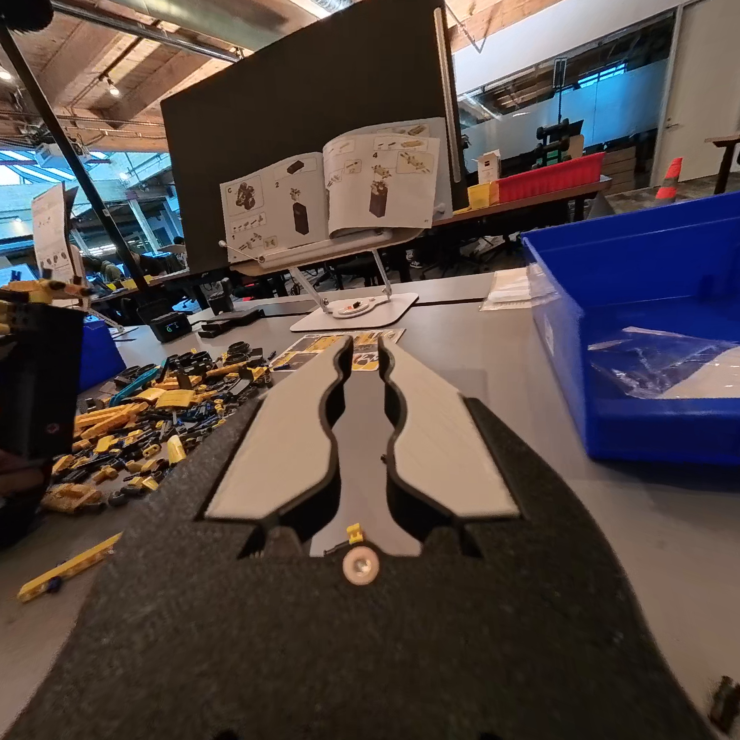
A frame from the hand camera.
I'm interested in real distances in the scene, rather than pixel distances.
Operator: How far is the point at (169, 148) away from the point at (507, 192)? Roughly is fine. Answer in a sentence.
Robot: The point at (169, 148) and the point at (507, 192) sit about 1.46 m from each other.
Operator: how far away is the point at (604, 224) from the point at (220, 376)
Roughly is fine. Answer in a sentence.
Robot: The vector from the point at (220, 376) to the point at (604, 224) has a length of 0.53 m.
Operator: Order the point at (560, 429) and the point at (169, 148) by distance to the camera: which is closest? Answer in a sentence.
Robot: Of the point at (560, 429) and the point at (169, 148), the one in front from the camera's view is the point at (560, 429).
Operator: Would you say the point at (221, 1) lies more than 5 m from where the camera is?
Robot: No
Operator: I'd like the distance from the camera to the point at (706, 620). Roughly is fine. Answer in a sentence.
Robot: The point at (706, 620) has a depth from the camera of 0.12 m.
Operator: Compute the depth of the point at (220, 376) in camera coordinates. Roughly is fine. Answer in a sentence.
Robot: The point at (220, 376) has a depth from the camera of 0.46 m.
Operator: Between the point at (507, 192) and the point at (604, 224), which is further from where the shot was taken? Answer in a sentence.
Robot: Of the point at (604, 224) and the point at (507, 192), the one with the larger depth is the point at (507, 192).
